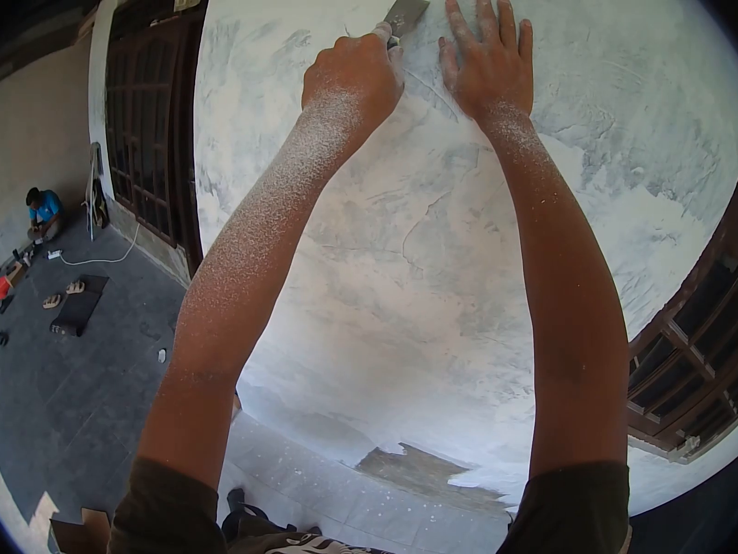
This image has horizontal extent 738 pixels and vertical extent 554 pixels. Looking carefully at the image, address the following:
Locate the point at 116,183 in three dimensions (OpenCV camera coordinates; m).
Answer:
(-2.256, -0.863, 1.670)

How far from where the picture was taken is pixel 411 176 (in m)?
0.354

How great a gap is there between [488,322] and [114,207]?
11.087ft

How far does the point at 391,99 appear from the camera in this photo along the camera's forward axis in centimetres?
19.5

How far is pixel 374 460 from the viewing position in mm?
1055

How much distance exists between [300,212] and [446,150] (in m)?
0.219

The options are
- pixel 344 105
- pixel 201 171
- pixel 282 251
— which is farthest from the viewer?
pixel 201 171

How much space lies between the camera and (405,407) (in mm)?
685

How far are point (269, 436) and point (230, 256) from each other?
1.495m

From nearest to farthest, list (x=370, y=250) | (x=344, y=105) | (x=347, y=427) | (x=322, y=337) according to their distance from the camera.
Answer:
(x=344, y=105), (x=370, y=250), (x=322, y=337), (x=347, y=427)

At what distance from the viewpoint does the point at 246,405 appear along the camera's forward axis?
1.304 meters

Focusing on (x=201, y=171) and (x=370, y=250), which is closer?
(x=370, y=250)

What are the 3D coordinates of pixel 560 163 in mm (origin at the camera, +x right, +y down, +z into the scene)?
(229, -136, 261)

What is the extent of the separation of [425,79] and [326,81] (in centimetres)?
16.1

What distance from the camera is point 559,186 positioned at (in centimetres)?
18.7

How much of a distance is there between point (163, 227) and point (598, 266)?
2.087 metres

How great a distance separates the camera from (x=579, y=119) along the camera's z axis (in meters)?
0.222

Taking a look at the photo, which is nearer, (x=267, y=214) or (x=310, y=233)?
(x=267, y=214)

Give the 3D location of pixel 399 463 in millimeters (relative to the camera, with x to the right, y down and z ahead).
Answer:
(128, 753, 966)

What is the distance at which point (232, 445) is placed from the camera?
3.993ft

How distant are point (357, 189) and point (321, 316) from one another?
30.1cm

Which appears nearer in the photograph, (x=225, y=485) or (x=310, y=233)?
(x=310, y=233)

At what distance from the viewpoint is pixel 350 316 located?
21.68 inches
